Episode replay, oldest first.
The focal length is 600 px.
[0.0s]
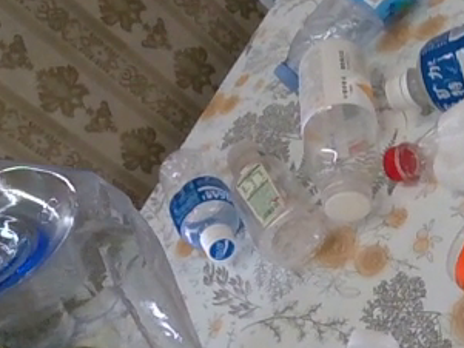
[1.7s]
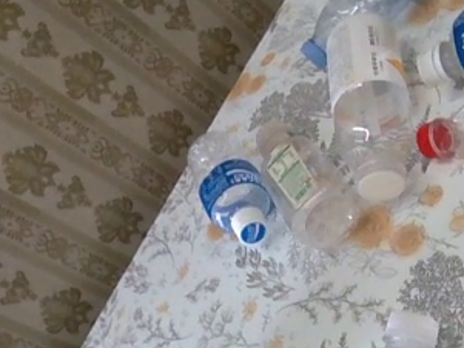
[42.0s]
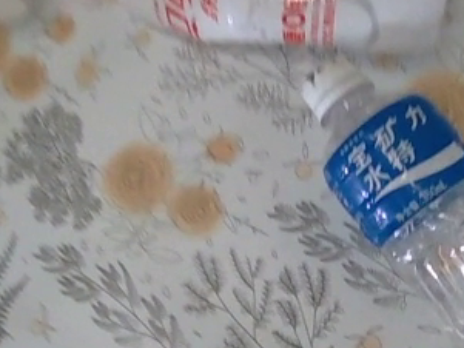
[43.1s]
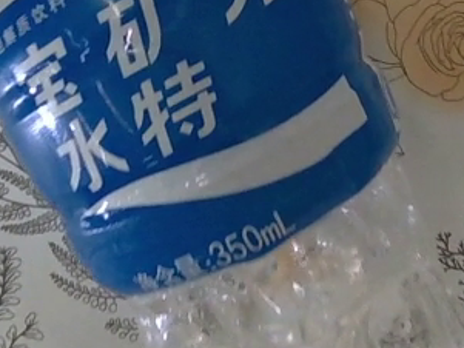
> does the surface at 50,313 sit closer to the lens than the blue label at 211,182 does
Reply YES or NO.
NO
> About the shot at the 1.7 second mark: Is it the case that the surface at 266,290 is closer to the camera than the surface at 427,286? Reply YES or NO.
NO
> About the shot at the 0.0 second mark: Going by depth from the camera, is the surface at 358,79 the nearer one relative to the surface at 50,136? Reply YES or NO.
YES
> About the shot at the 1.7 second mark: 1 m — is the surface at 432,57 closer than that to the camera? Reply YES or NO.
YES
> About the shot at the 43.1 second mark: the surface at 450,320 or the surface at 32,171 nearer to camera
The surface at 32,171
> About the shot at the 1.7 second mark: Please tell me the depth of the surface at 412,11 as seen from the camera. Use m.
Approximately 0.608 m
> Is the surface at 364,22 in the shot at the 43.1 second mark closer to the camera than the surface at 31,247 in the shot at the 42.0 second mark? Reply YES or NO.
YES
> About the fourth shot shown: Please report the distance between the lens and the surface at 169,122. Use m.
Approximately 0.080 m
